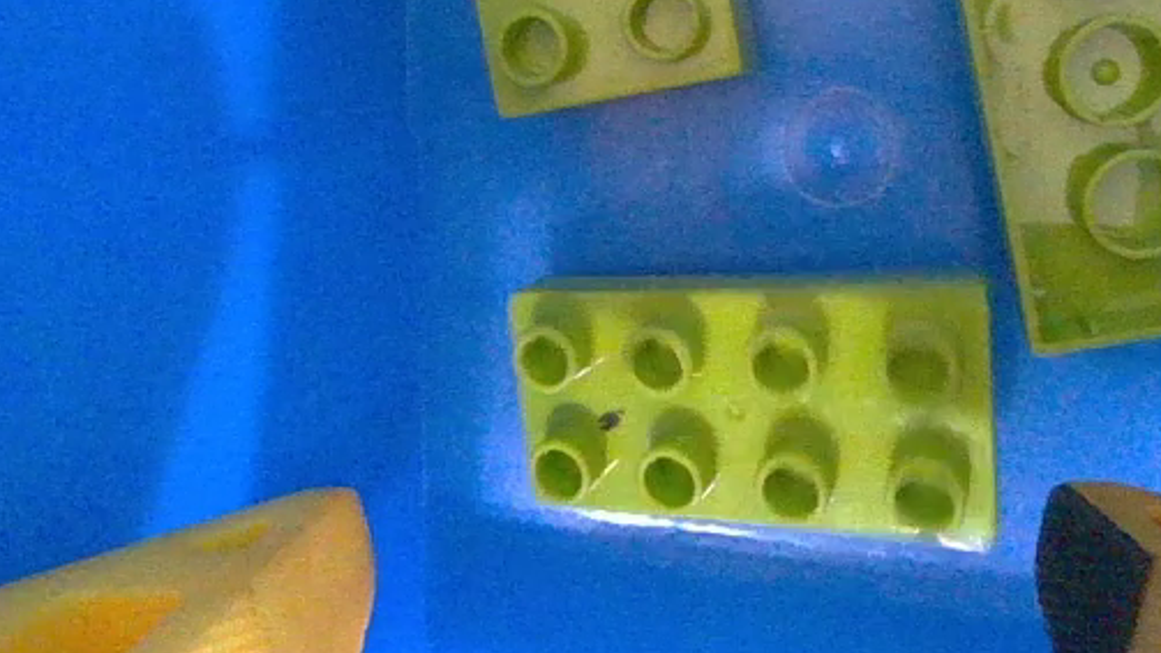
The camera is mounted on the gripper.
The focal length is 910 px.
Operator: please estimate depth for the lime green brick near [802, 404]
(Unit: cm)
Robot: 11.5 cm
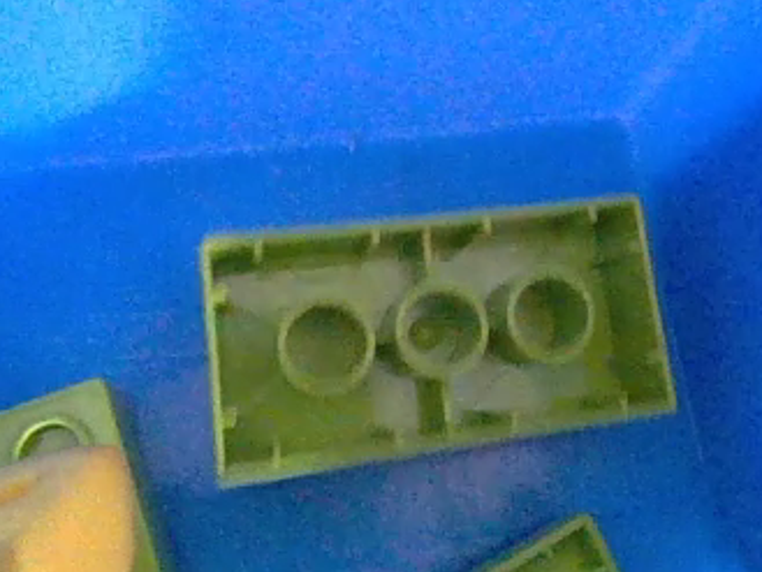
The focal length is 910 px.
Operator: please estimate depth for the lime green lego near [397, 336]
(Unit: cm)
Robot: 12.8 cm
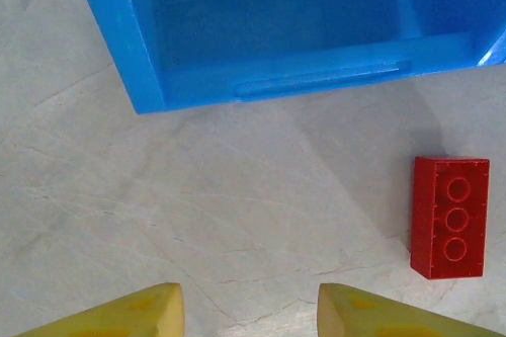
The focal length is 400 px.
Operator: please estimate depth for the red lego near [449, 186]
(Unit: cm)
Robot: 20.8 cm
